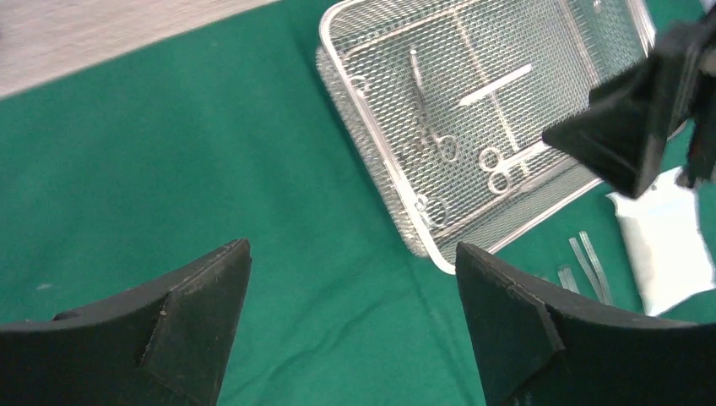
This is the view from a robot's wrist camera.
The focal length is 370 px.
A string stretched from the spot at pixel (458, 30) to the spot at pixel (348, 259) would measure 0.275 meters.
From the lens, the spot at pixel (306, 320) is about 0.343 meters away.
Between the spot at pixel (393, 129) and the spot at pixel (209, 284), the one that comes first in depth is the spot at pixel (209, 284).
The spot at pixel (586, 77) lies at roughly 0.447 meters from the camera.
The estimated depth of the spot at pixel (402, 100) from the camera is 0.376 meters.
The distance from the camera to the spot at pixel (348, 259) is 0.357 meters.
The distance from the camera to the spot at pixel (458, 30) is 0.399 meters.
